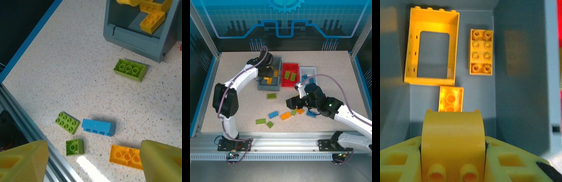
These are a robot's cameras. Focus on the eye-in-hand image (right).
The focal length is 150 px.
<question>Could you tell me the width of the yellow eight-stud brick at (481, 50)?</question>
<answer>Around 1.3 inches</answer>
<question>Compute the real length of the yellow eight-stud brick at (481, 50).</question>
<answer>Around 2.6 inches</answer>
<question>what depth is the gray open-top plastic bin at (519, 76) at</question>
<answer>Around 6.0 inches</answer>
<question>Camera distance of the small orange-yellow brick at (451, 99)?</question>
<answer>Around 7.8 inches</answer>
